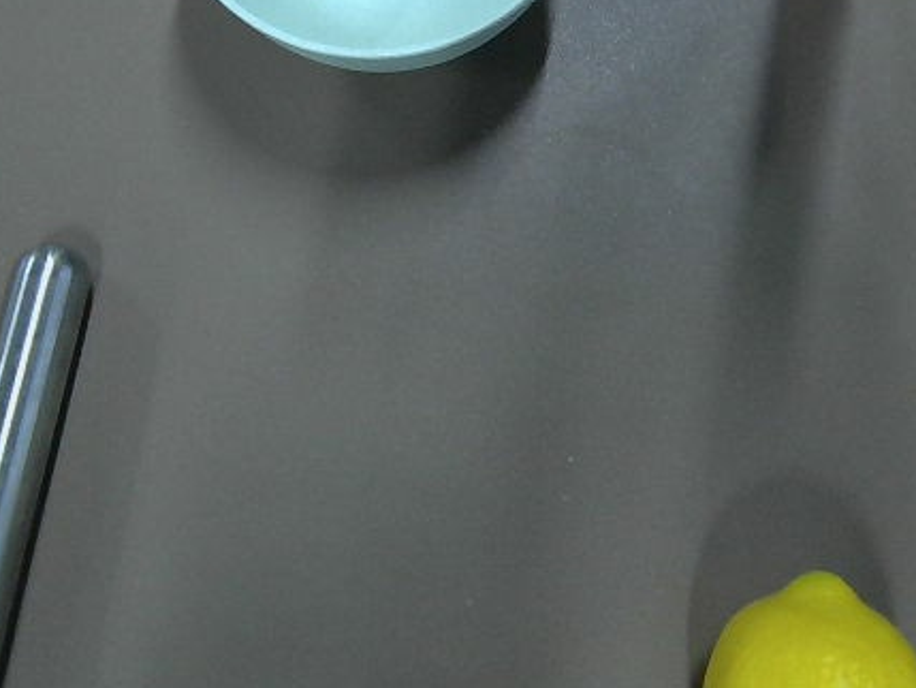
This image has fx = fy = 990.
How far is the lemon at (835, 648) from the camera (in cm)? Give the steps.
True span ≈ 5.3 cm
Endpoints: (712, 648), (912, 648)
Apparent span = 912 − 712 = 200 px
Distance from the camera = focal length × true span ÷ apparent span = 990 × 5.3 ÷ 200 = 26.2 cm
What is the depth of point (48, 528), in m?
0.319
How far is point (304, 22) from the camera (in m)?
0.341
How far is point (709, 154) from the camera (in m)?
0.346
